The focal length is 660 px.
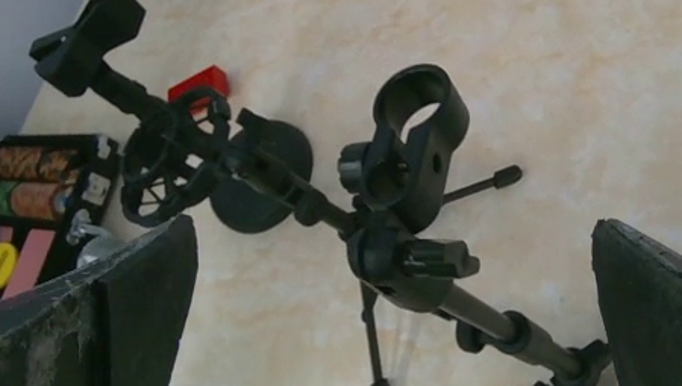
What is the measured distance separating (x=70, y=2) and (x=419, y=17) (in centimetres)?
61.0

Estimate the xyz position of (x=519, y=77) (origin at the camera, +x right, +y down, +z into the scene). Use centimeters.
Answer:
(14.5, -9.3, 51.4)

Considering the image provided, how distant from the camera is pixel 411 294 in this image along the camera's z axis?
203 millimetres

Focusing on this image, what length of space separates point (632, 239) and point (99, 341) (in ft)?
0.308

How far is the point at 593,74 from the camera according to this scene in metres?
0.479

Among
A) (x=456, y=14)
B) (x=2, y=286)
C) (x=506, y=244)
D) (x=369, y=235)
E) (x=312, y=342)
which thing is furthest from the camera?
(x=2, y=286)

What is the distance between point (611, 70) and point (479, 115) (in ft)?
0.356

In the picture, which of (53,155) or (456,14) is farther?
(53,155)

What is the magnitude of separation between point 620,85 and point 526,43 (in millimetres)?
91

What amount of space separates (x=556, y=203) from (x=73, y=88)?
340mm

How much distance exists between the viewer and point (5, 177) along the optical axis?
2.586 feet

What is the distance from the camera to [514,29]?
53.3cm

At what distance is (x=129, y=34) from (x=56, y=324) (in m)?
0.405

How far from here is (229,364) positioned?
56.6cm

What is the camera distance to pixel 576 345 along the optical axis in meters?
0.420

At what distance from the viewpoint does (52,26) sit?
957mm

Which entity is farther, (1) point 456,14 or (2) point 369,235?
(1) point 456,14

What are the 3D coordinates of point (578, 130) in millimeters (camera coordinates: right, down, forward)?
(177, -46, 471)

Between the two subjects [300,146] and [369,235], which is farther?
[300,146]

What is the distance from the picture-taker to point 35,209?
72.5cm

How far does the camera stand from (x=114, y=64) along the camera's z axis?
83.2cm

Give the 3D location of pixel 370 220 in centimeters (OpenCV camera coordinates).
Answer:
(1.0, 0.8, 20.0)

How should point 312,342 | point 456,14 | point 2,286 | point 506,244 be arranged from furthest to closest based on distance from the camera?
1. point 2,286
2. point 456,14
3. point 312,342
4. point 506,244
